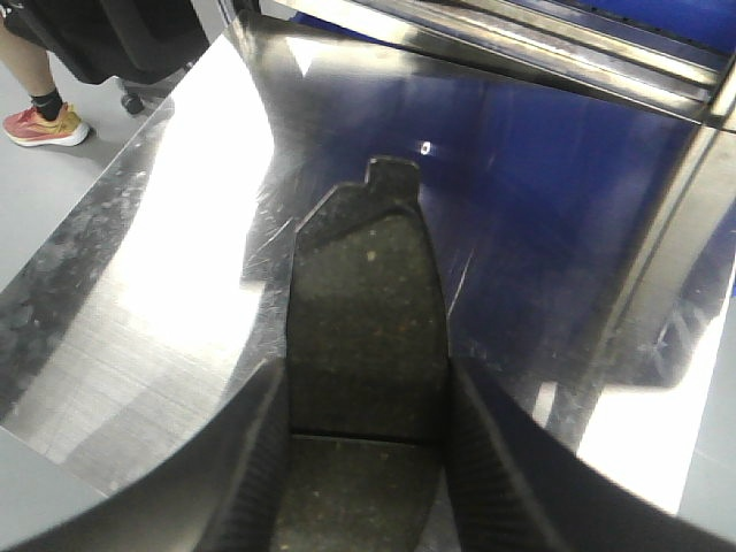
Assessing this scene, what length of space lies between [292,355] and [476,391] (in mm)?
38

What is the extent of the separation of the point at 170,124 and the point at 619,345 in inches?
20.00

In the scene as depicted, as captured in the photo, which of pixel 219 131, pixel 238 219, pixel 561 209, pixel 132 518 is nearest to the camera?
pixel 132 518

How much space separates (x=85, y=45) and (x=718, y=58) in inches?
45.09

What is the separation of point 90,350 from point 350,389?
45.8 cm

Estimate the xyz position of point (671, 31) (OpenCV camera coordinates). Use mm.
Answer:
(311, -230, 588)

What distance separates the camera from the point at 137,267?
54.7 centimetres

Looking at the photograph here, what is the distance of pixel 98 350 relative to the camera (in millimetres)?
505

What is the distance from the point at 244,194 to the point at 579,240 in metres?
0.32

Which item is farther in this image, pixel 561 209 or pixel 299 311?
pixel 561 209

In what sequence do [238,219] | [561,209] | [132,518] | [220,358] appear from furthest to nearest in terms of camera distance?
[238,219]
[561,209]
[220,358]
[132,518]

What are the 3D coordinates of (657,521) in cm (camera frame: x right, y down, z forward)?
(3.3, 3.0, 6.4)

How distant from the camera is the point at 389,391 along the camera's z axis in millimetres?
121

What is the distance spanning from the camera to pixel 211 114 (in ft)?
2.10

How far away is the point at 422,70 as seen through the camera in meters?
0.63

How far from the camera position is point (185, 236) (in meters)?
0.56

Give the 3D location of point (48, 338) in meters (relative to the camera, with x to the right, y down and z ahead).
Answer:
(-0.287, 0.075, 0.517)

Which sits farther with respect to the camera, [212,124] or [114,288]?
[212,124]

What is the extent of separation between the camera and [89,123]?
72.43 inches

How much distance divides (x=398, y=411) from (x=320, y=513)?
0.092ft

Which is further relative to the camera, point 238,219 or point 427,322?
point 238,219

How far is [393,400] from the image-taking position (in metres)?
0.12

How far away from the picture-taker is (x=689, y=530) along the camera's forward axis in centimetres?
6.2
